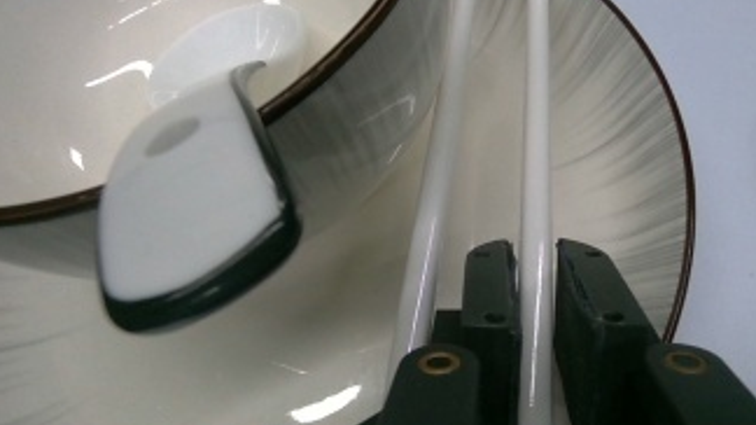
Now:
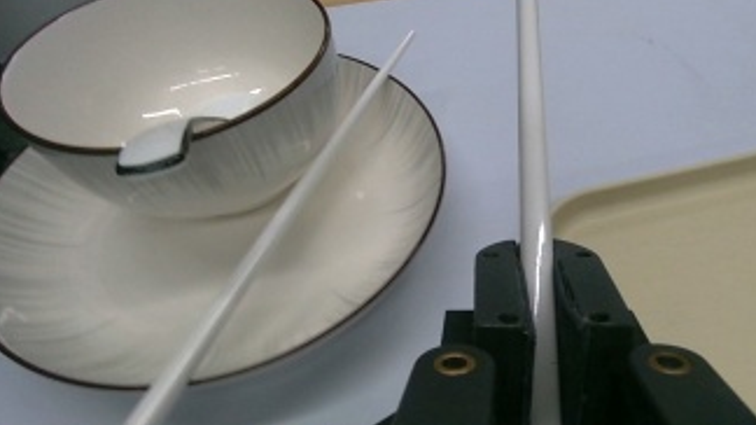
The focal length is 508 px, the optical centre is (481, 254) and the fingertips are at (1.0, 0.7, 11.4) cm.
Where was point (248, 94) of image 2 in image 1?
[262, 5]
